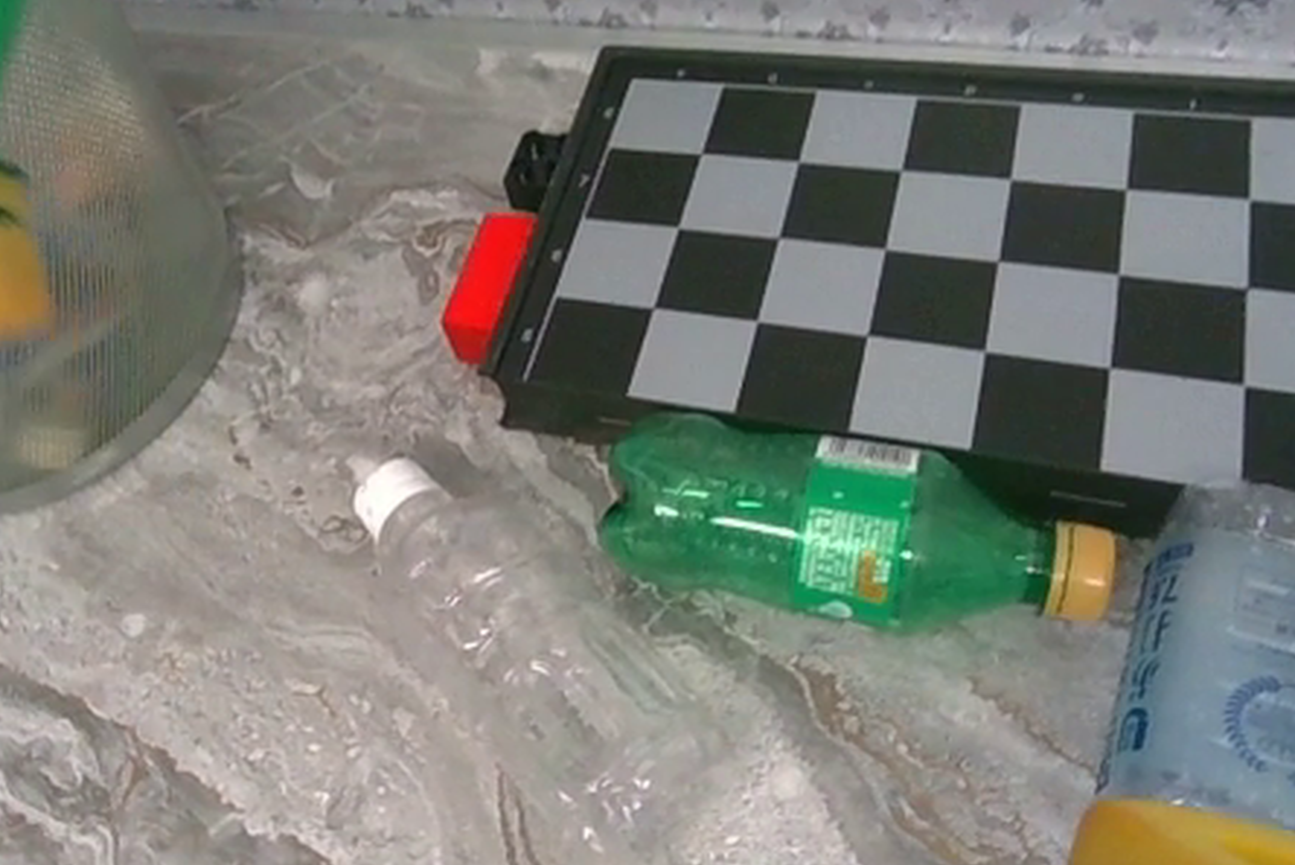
- From the camera's view, the space between the white cap seen at (397, 479) and the green bottle seen at (836, 528) lies on which side of the white cap seen at (397, 479), left or right?
- right
- To put a marker next to the green bottle seen at (836, 528) on the side farthest from the white cap seen at (397, 479), should it go on the left or right of the green bottle seen at (836, 528) in the photo?
- right
